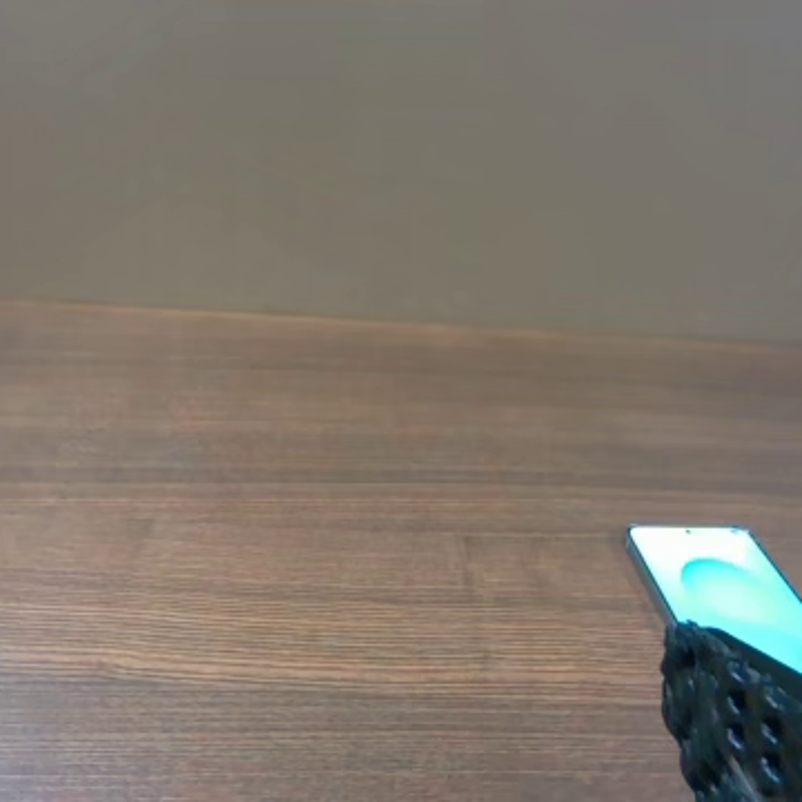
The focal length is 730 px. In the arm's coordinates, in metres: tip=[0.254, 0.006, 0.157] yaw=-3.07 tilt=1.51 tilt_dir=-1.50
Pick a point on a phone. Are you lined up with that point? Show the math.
Phone: at (720, 587)
Going straight down, the gripper lands: below the picture
Gap right in the picture ~ 0.197 m
Gap up in the picture ~ 0.197 m
Picture right, in the arm's axes = (cos(yaw), sin(yaw)) = (cos(-3.07), sin(-3.07)) = (-0.997, -0.072)
Picture up, in the arm's axes = (-sin(yaw), cos(yaw)) = (0.072, -0.997)
Move = gap right * picture right + gap up * picture up = 0.197 * (-0.997, -0.072) + 0.197 * (0.072, -0.997) = (-0.182, -0.211) m
Target = tip + move = (0.254, 0.006) + (-0.182, -0.211) = (0.072, -0.205) m
Length of the move = sqrt((-0.182)**2 + (-0.211)**2) = 0.279 m
Lined up (within 0.02 m)? 0.279 >= 0.02, so no
